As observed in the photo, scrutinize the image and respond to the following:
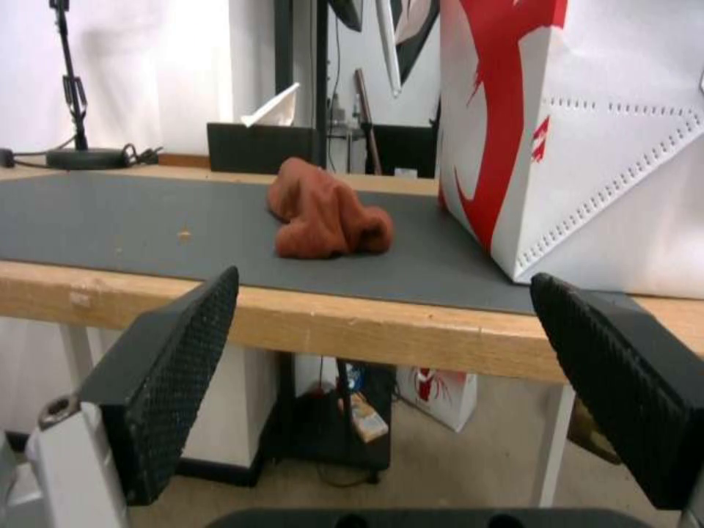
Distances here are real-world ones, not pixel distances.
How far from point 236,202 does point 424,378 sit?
40.63 inches

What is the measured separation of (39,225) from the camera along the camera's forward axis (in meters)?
0.362

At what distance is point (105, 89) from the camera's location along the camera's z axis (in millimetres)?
909

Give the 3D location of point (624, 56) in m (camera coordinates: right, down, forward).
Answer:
(0.183, -0.106, 0.239)

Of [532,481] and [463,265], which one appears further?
[532,481]

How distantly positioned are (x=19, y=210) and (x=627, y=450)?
0.567m

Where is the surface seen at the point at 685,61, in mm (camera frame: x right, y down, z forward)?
(225, -105, 242)

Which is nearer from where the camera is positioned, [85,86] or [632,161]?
[632,161]

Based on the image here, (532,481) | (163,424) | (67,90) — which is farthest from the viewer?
(532,481)

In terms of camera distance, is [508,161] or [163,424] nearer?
[163,424]

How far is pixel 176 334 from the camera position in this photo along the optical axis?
0.288ft

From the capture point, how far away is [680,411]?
0.070 m

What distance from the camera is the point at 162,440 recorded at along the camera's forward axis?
80mm

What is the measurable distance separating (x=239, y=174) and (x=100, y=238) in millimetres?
481

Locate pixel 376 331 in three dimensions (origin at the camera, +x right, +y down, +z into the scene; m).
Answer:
(0.015, 0.030, 0.220)

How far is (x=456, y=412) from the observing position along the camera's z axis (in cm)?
128.7

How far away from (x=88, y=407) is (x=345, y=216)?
0.251 metres

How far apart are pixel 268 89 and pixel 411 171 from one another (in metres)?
1.897

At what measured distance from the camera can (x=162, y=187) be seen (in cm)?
58.2

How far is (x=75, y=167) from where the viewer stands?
726 mm

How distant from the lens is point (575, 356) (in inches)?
4.00

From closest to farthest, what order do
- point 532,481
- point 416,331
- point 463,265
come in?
point 416,331, point 463,265, point 532,481

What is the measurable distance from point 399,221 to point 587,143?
0.709 ft
